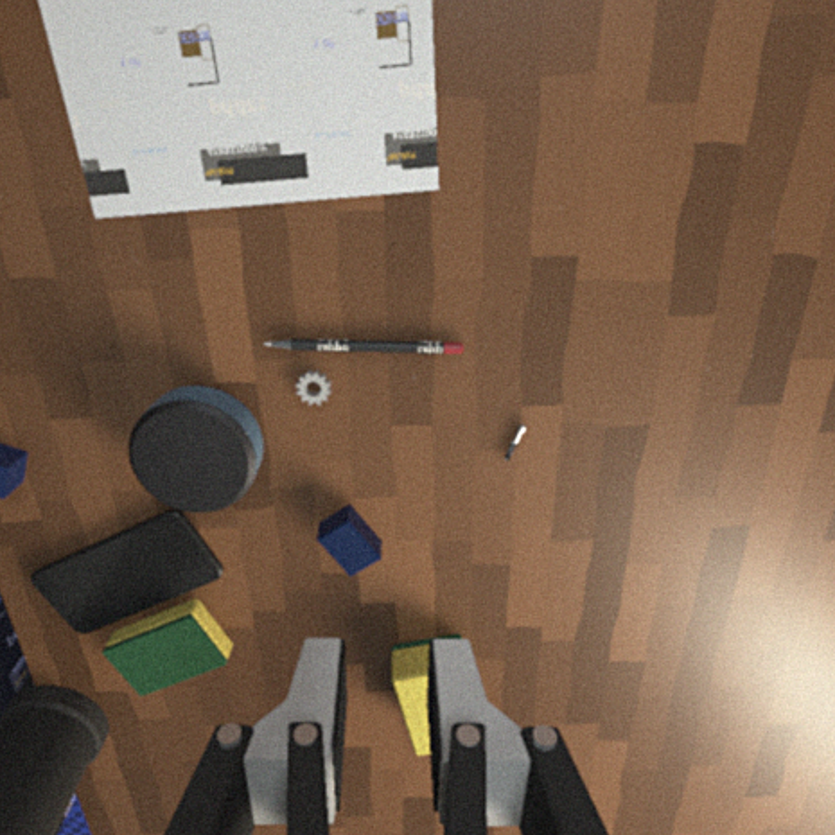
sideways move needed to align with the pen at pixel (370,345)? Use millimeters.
Approximately 11 mm to the left.

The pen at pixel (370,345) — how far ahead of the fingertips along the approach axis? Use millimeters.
Estimated 272 mm.

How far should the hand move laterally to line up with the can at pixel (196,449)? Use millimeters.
Roughly 125 mm to the left.

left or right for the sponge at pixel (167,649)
The answer is left.

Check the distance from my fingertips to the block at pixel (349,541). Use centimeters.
Looks like 29.3 cm.

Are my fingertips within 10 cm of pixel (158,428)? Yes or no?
no

